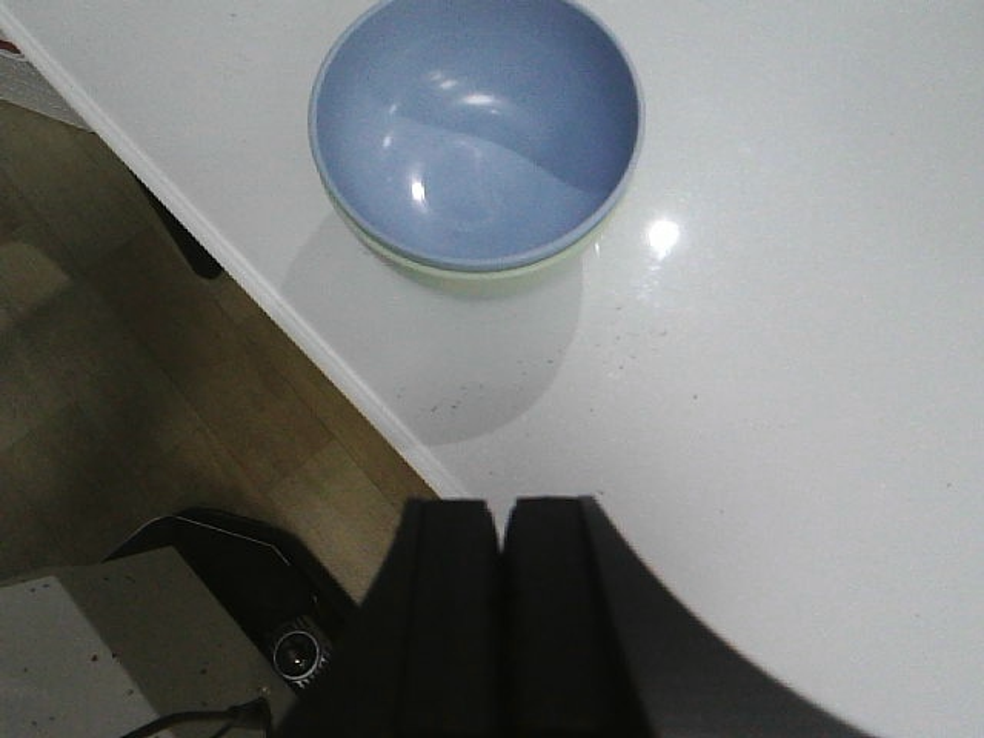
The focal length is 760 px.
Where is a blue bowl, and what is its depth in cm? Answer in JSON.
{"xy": [477, 123], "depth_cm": 36.2}
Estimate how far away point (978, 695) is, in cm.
29.1
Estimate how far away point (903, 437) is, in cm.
33.0
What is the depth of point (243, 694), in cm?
76.9
